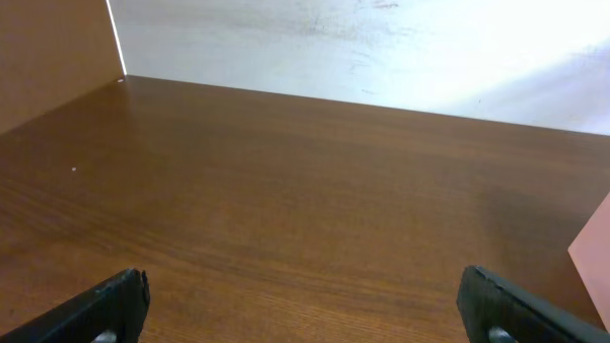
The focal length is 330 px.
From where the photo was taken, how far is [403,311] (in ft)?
0.894

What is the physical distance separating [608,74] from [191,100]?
684 millimetres

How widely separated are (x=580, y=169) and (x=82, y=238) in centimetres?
62.4

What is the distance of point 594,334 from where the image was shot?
5.8 cm

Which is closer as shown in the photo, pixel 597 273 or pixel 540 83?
pixel 597 273

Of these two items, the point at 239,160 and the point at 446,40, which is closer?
the point at 239,160

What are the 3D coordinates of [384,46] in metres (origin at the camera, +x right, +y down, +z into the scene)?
(0.134, -0.213, 0.556)

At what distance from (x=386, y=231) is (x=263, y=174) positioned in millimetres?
171

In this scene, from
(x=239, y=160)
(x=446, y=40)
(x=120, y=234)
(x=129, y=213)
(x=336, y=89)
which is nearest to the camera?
(x=120, y=234)

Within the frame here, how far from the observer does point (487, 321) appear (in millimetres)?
82

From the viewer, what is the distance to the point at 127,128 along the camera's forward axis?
0.514 metres

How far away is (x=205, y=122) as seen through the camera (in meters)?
0.539

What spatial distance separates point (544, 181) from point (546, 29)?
23.5 cm

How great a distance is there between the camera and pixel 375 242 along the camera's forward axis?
0.335 meters

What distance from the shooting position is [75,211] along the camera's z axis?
14.04 inches

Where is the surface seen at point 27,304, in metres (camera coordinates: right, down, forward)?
(-0.224, 0.108, 0.265)

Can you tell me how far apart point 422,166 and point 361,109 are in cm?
19.2

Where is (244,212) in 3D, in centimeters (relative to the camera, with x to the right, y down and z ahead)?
(-6.7, 4.5, 36.4)

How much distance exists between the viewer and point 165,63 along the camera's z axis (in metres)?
0.675

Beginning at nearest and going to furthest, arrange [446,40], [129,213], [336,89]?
[129,213] → [446,40] → [336,89]

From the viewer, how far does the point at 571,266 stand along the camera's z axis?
1.035 ft

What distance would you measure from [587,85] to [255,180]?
21.19 inches

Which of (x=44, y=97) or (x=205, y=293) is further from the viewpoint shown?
(x=44, y=97)
